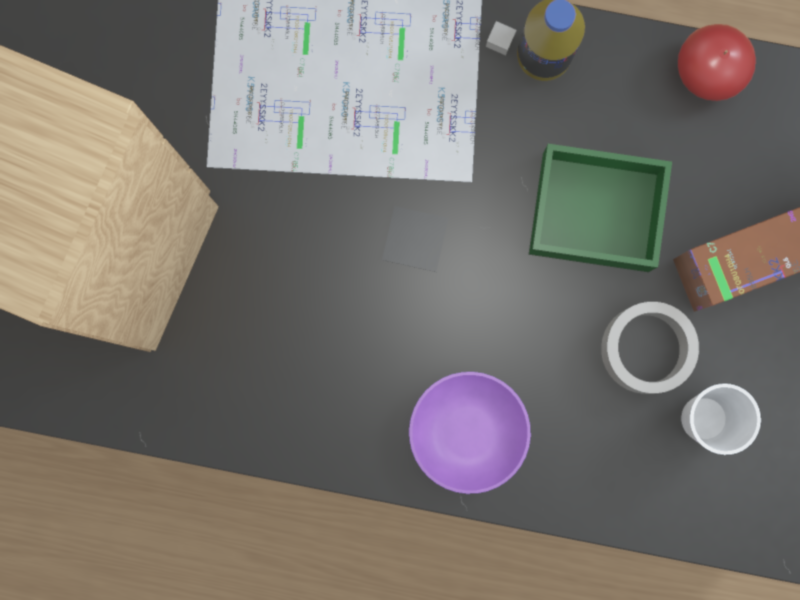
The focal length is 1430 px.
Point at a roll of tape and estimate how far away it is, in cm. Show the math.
Location: (683, 337)
Endpoints: (601, 348), (698, 348)
Apparent span = 698 − 601 = 97 px
Actual span ≈ 10.3 cm
Depth = focal length × actual span ÷ apparent span = 1430 × 10.3 ÷ 97 = 151.8 cm
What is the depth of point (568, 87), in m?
1.606
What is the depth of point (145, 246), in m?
1.320
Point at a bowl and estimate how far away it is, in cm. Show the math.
Location: (469, 432)
Endpoints: (470, 372), (470, 492)
Apparent span = 492 − 372 = 120 px
Actual span ≈ 13.0 cm
Depth = focal length × actual span ÷ apparent span = 1430 × 13.0 ÷ 120 = 154.9 cm
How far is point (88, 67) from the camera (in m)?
1.608
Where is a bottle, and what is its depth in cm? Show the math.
Location: (550, 39)
Endpoints: (523, 30), (577, 48)
Apparent span = √((577 − 523)² + (48 − 30)²) = 57 px
Actual span ≈ 6.0 cm
Depth = focal length × actual span ÷ apparent span = 1430 × 6.0 ÷ 57 = 150.5 cm
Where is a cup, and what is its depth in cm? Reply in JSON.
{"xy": [722, 419], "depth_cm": 157.3}
